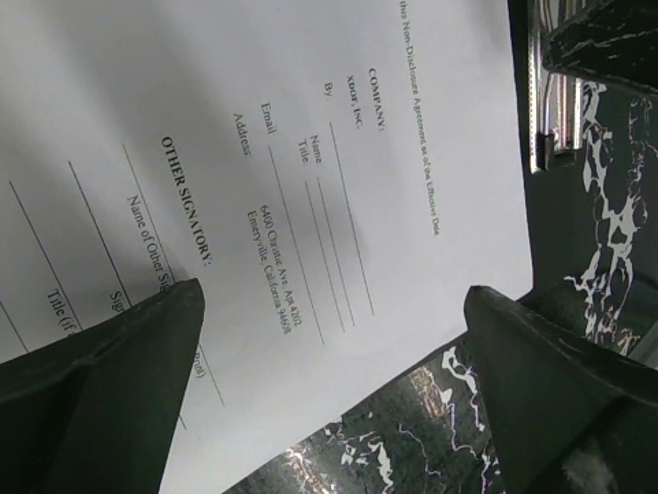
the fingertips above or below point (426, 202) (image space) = Below.
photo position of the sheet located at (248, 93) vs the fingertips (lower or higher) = Higher.
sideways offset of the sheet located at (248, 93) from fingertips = Left by 2.3 centimetres.
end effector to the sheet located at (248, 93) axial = 4.2 centimetres.
